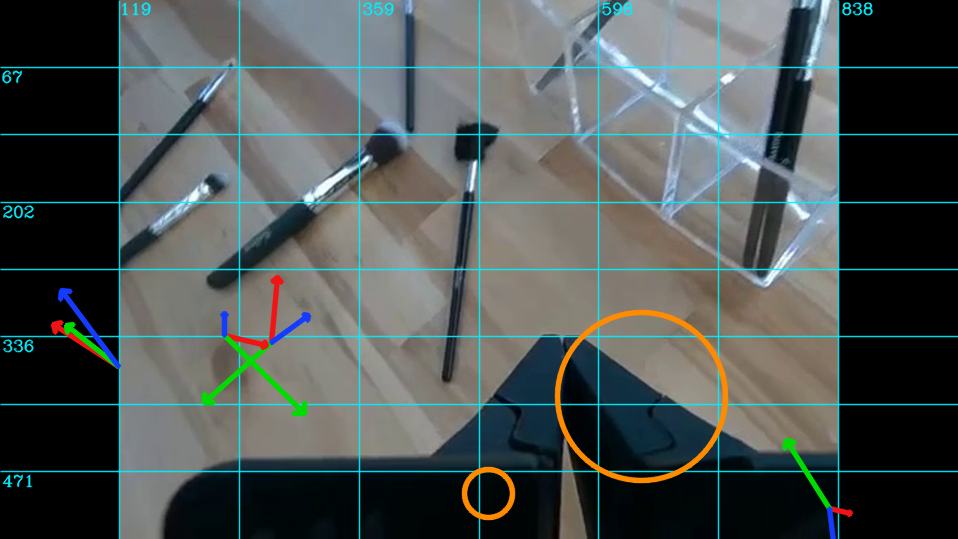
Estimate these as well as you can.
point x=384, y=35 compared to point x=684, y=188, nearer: Point x=684, y=188.
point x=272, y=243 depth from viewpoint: 29.2 centimeters.
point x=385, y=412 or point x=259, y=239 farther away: Point x=259, y=239.
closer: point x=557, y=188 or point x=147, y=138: Point x=557, y=188.
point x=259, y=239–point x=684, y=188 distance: 24.1 centimeters.
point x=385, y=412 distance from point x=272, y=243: 12.6 centimeters.
